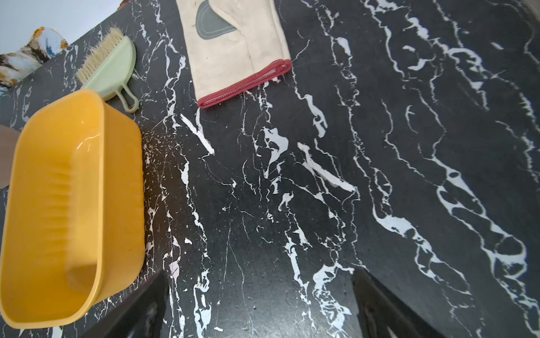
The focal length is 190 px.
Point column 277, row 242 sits 20 centimetres from the camera.
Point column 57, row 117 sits 26 centimetres from the camera.
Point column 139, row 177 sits 26 centimetres from the camera.
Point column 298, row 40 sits 24 centimetres from the camera.
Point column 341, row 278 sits 18 centimetres from the camera.
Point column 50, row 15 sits 37 centimetres from the camera.
